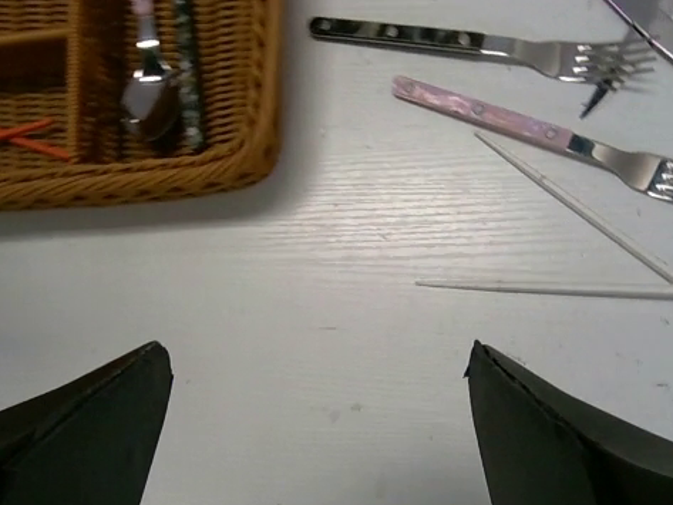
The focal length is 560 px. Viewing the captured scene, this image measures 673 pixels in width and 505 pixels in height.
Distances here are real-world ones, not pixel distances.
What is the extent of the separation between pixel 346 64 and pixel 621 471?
1.148 ft

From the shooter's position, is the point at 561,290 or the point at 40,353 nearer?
the point at 561,290

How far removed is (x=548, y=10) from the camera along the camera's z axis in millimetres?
360

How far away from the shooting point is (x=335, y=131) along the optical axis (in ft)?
1.236

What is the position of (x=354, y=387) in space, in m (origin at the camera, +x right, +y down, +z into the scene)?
(0.012, 0.086, 0.351)

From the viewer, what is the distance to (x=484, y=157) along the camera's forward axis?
35.5cm

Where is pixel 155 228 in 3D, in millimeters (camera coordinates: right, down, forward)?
(-126, -17, 392)

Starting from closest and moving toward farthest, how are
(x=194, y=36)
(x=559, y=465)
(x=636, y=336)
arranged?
1. (x=559, y=465)
2. (x=636, y=336)
3. (x=194, y=36)

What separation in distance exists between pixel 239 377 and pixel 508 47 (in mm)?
273

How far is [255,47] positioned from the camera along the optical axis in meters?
0.330

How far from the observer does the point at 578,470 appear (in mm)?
79

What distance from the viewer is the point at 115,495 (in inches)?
4.39

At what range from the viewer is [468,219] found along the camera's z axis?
0.351m

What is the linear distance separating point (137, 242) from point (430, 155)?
0.688 feet

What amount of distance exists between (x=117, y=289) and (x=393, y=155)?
8.34 inches

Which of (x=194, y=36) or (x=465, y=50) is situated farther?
(x=194, y=36)

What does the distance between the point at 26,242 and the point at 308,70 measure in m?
0.240

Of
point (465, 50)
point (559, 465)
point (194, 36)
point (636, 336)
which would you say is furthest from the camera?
point (194, 36)

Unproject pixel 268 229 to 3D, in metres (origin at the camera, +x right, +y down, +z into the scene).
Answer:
(-0.046, -0.015, 0.376)

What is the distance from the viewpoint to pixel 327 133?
0.377 metres

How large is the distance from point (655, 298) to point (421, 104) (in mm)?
185

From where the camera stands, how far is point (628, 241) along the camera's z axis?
12.97 inches

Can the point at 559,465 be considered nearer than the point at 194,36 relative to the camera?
Yes
